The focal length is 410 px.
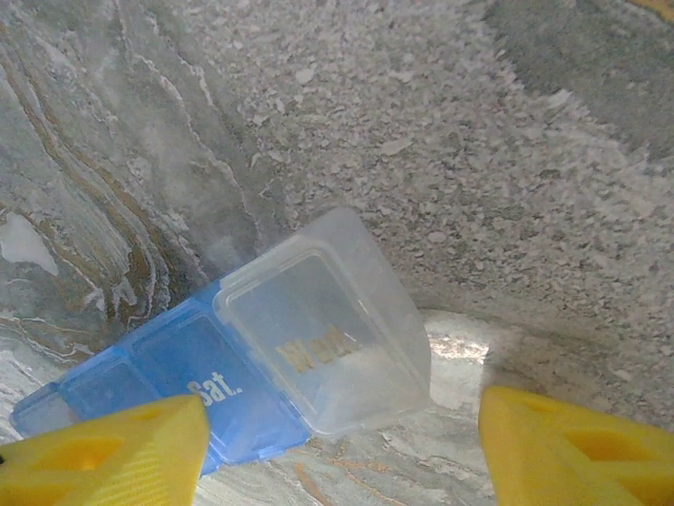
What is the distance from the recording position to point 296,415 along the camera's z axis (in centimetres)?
8.5

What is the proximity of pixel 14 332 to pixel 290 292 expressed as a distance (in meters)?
0.124

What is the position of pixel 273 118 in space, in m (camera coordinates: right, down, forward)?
(-0.014, -0.029, 0.087)

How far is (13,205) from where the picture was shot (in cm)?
11.8

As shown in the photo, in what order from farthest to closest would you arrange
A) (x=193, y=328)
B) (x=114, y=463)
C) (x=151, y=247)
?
1. (x=151, y=247)
2. (x=193, y=328)
3. (x=114, y=463)

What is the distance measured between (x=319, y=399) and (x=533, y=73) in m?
0.071

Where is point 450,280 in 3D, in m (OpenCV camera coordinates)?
(0.024, 0.006, 0.089)

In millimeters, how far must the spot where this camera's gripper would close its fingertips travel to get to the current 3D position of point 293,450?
39

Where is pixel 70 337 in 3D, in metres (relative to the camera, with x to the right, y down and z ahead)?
(-0.087, 0.027, 0.133)

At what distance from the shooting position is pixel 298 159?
0.291ft

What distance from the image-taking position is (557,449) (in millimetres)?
64

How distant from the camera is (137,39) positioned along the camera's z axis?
0.292 ft

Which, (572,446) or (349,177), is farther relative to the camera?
(349,177)

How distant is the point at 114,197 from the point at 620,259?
117 mm

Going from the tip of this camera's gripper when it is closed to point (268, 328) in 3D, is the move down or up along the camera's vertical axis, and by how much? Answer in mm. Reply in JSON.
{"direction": "up", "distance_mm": 21}

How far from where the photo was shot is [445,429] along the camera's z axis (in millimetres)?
103

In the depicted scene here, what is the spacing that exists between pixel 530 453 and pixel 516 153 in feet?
0.176

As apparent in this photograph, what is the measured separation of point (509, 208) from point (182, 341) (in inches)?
2.83

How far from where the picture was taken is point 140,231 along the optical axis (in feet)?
0.355

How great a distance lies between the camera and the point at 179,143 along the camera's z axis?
0.313ft

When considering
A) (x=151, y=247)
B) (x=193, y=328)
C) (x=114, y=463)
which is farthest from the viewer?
(x=151, y=247)

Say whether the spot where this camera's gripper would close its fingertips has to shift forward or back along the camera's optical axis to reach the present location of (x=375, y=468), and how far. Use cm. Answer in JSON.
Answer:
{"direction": "forward", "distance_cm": 2.2}

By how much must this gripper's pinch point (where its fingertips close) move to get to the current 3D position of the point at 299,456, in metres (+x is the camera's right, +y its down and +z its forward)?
(-0.013, 0.025, 0.029)

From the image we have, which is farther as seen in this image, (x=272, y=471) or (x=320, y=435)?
(x=272, y=471)

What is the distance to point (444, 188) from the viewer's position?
0.082 meters
